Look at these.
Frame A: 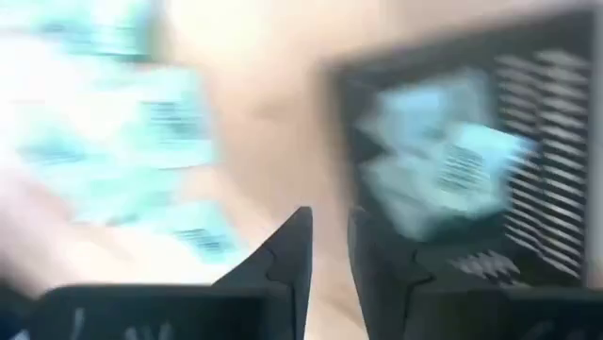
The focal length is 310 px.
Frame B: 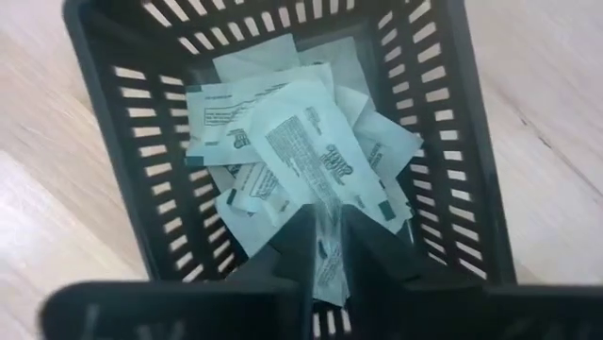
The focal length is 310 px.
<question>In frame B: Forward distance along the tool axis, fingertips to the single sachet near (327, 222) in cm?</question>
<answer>Around 0.7 centimeters.</answer>
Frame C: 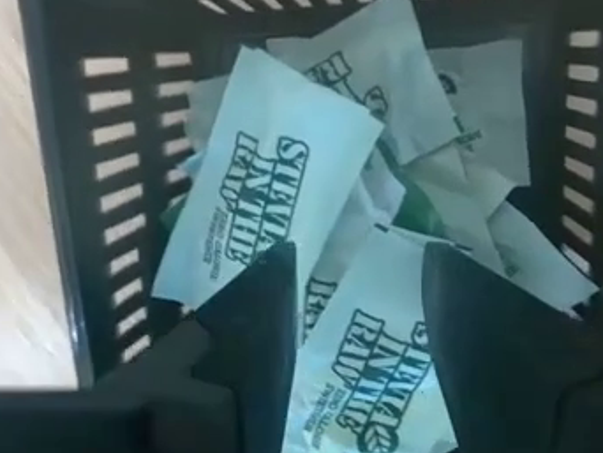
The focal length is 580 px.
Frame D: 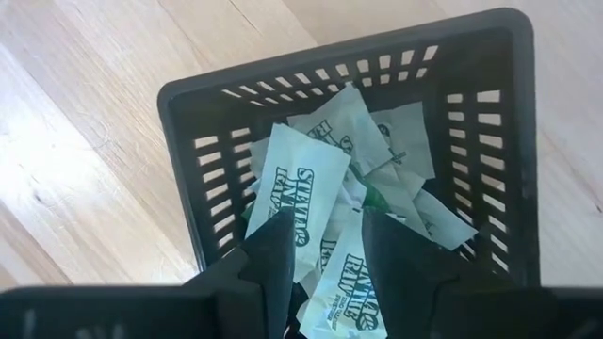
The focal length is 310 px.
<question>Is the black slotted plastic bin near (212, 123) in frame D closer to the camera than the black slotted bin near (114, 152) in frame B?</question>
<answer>No.</answer>
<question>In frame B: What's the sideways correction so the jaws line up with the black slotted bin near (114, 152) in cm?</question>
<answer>Left: 6.9 centimeters.</answer>
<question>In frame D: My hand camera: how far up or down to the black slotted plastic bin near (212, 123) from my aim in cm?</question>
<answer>Up: 3.0 centimeters.</answer>
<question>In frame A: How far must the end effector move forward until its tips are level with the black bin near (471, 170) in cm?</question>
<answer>Around 8.9 centimeters.</answer>
